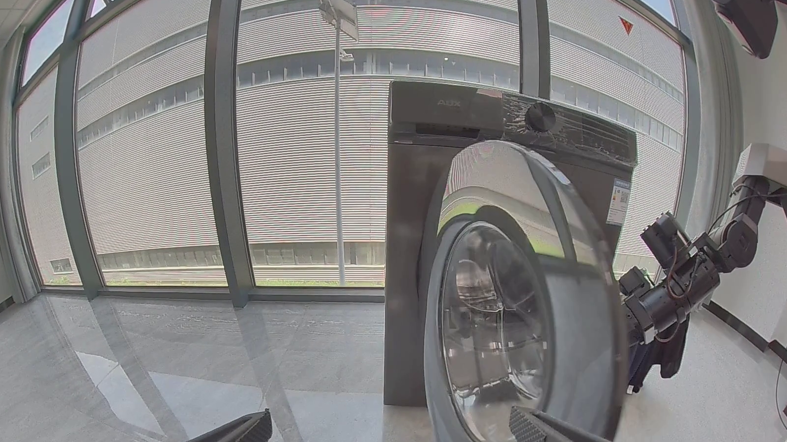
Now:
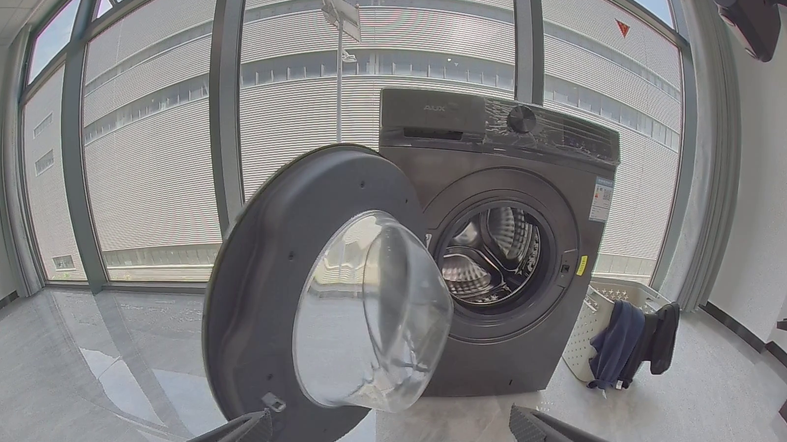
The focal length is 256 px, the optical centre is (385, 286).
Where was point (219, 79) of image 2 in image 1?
[215, 79]
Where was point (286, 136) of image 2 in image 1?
[285, 135]
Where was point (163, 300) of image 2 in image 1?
[161, 306]
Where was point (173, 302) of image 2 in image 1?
[171, 307]
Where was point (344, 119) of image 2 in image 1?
[341, 119]
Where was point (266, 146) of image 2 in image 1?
[263, 148]
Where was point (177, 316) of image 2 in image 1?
[175, 321]
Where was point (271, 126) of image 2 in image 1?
[270, 125]
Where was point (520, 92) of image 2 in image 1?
[526, 91]
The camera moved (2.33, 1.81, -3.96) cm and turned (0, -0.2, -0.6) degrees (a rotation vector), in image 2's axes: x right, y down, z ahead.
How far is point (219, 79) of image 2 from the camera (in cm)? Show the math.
Match in image 1: (215, 79)
Lens distortion: too large to triangulate
Estimated depth ≈ 84.6 cm
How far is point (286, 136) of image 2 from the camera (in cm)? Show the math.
Match in image 1: (285, 135)
Lens distortion: too large to triangulate
Estimated depth ≈ 110.6 cm
